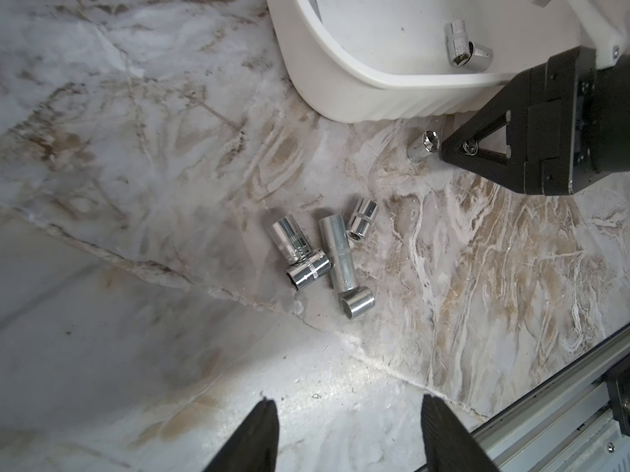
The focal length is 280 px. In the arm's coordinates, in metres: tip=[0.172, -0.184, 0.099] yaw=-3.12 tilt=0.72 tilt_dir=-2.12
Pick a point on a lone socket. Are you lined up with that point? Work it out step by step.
Lone socket: pixel (423, 146)
Going straight down, the gripper lands at: (291, 358)
Gap right in the image ≈ 0.094 m
Gap up in the image ≈ 0.142 m
Image right, in the arm's axes = (cos(yaw), sin(yaw)) = (cos(-3.12), sin(-3.12)) = (-1.000, -0.022)
Image up, in the arm's axes = (-sin(yaw), cos(yaw)) = (0.022, -1.000)
Move = gap right × image right + gap up × image up = 0.094 × (-1.000, -0.022) + 0.142 × (0.022, -1.000) = (-0.091, -0.144) m
New position = tip + move = (0.172, -0.184) + (-0.091, -0.144) = (0.081, -0.328) m
Distance to move = √((-0.091)² + (-0.144)²) = 0.170 m
Lined up (within 0.02 m)? 0.170 ≥ 0.02, so no
